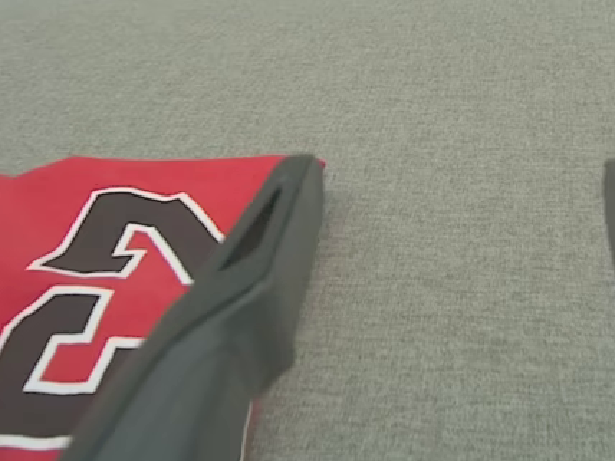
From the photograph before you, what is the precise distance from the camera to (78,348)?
0.659 feet

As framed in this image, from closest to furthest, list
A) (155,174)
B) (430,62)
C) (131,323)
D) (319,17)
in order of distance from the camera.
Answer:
1. (131,323)
2. (155,174)
3. (430,62)
4. (319,17)

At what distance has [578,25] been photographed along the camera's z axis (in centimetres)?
33.6

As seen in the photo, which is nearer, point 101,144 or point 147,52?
point 101,144

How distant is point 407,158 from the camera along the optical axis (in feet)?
0.928

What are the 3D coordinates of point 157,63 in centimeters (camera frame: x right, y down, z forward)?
(-8.1, -9.0, 39.3)

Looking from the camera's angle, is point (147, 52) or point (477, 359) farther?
point (147, 52)

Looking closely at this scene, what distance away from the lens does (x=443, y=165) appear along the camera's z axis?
0.899 feet

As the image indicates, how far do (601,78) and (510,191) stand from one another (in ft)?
0.280

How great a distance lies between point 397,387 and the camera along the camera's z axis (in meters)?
0.215

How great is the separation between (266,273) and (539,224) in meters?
0.178

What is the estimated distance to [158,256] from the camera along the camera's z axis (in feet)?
0.736

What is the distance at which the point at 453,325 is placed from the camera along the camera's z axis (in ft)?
0.732

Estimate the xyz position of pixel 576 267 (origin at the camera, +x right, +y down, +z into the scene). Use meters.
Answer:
(0.087, 0.013, 0.225)

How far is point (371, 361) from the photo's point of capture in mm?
223

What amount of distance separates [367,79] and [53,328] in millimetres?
184

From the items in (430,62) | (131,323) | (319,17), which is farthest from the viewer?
(319,17)

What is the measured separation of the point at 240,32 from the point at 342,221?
18.7 centimetres

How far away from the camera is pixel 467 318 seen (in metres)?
0.224

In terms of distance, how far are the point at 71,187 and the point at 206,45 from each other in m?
0.164

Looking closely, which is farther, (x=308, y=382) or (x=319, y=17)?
(x=319, y=17)

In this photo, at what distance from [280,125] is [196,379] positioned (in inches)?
9.94

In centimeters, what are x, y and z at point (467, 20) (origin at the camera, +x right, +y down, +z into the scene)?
(8.4, -11.1, 36.2)
